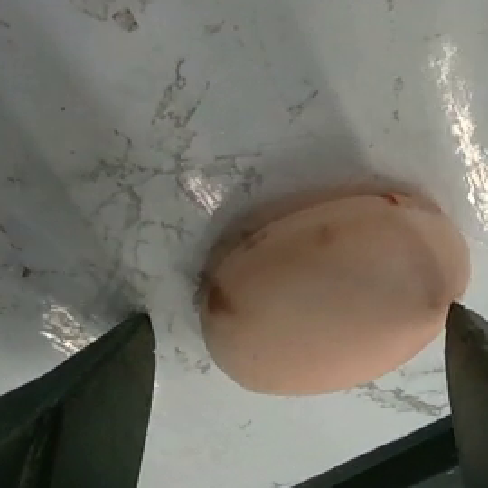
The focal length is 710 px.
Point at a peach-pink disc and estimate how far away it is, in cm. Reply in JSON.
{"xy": [338, 290], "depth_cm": 14.0}
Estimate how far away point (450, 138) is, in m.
0.14
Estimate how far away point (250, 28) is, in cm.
10.8
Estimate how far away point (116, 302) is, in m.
0.14
